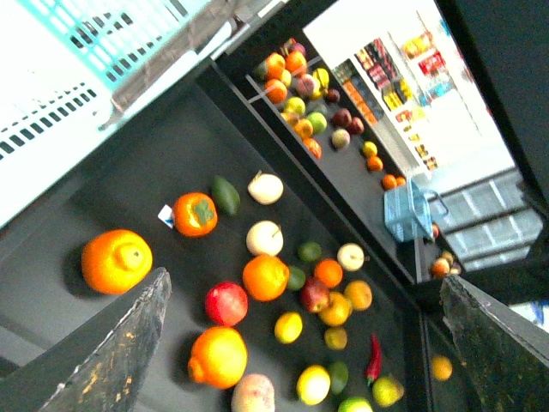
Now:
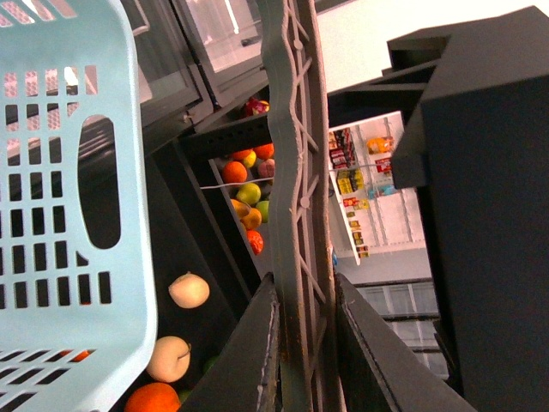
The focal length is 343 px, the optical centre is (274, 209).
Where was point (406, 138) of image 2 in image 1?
out of view
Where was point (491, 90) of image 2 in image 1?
out of view
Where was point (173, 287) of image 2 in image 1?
[251, 185]
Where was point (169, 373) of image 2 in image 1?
[269, 249]
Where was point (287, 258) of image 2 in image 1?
moved
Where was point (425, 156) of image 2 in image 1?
out of view
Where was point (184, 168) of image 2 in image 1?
[229, 86]
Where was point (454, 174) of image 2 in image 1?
out of view
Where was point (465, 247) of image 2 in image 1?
out of view
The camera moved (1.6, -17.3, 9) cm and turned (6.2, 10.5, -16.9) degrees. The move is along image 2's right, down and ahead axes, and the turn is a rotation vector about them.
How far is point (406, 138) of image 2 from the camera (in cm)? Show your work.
In image 1: out of view, so can't triangulate
Estimated depth ≈ 31.7 cm
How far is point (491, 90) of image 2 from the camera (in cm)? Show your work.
In image 1: out of view, so can't triangulate
Estimated depth ≈ 23.7 cm
